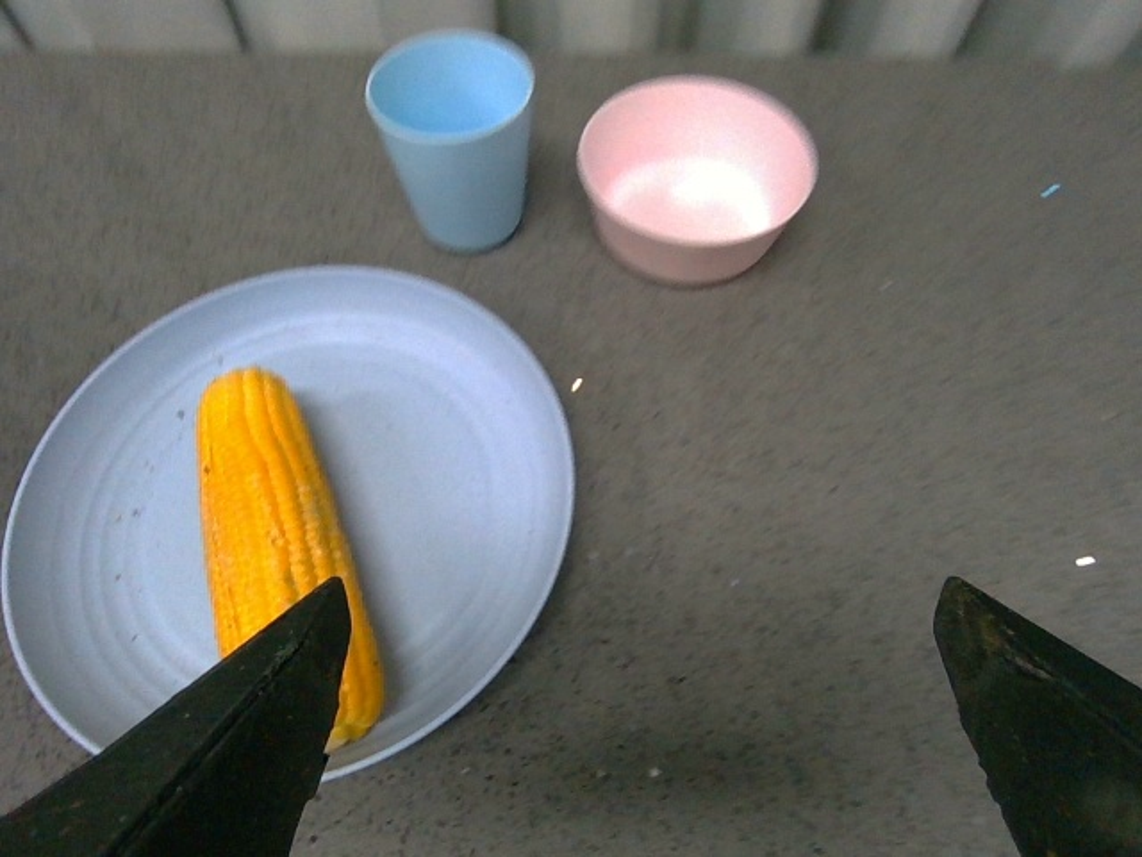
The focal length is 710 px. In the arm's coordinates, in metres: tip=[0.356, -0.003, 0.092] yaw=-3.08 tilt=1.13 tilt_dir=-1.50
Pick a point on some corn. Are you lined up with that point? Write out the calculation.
Corn: at (275, 540)
Going straight down, the gripper lands at: (599, 796)
Error right in the image ≈ -0.116 m
Error up in the image ≈ 0.074 m
Image right, in the arm's axes = (cos(yaw), sin(yaw)) = (cos(-3.08), sin(-3.08)) = (-0.998, -0.062)
Image up, in the arm's axes = (-sin(yaw), cos(yaw)) = (0.062, -0.998)
Move = error right * image right + error up * image up = -0.116 * (-0.998, -0.062) + 0.074 * (0.062, -0.998) = (0.120, -0.067) m
Target = tip + move = (0.356, -0.003) + (0.120, -0.067) = (0.476, -0.070) m
Distance to move = sqrt(0.120^2 + (-0.067)^2) = 0.137 m
Lined up (within 0.02 m)? 0.137 >= 0.02, so no
